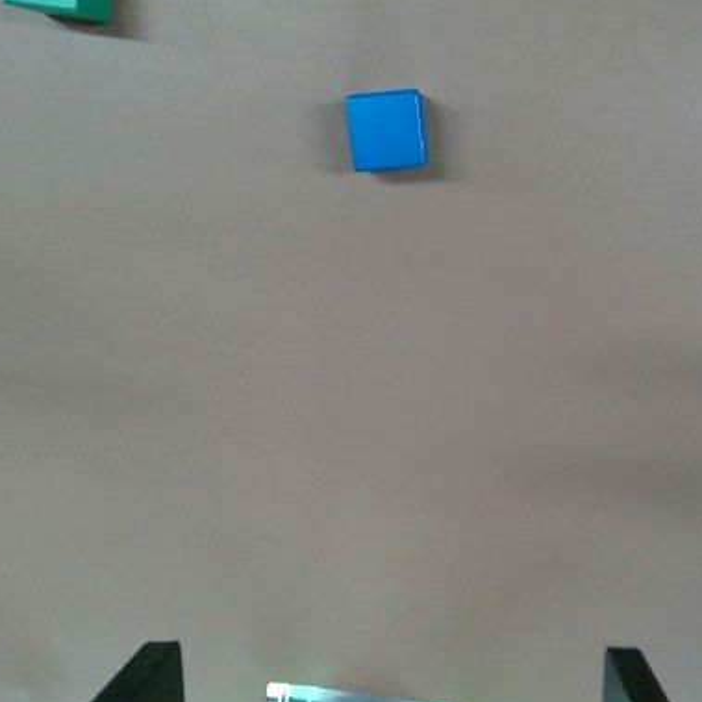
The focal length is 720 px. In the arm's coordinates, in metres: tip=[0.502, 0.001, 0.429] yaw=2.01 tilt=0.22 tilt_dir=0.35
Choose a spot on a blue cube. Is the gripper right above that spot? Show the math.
Blue cube: at (389, 139)
Going straight down, the gripper lands at: (439, 300)
Gap right in the picture ≈ -0.030 m
Gap up in the picture ≈ 0.121 m
Picture right, in the arm's axes = (cos(yaw), sin(yaw)) = (cos(2.01), sin(2.01)) = (-0.425, 0.905)
Picture up, in the arm's axes = (-sin(yaw), cos(yaw)) = (-0.905, -0.425)
Move = gap right · picture right + gap up · picture up = -0.030 · (-0.425, 0.905) + 0.121 · (-0.905, -0.425) = (-0.097, -0.079) m
Goal = tip + move = (0.502, 0.001) + (-0.097, -0.079) = (0.405, -0.078) m
Length of the move = √((-0.097)² + (-0.079)²) = 0.125 m
Lined up (within 0.02 m)? 0.125 ≥ 0.02, so no
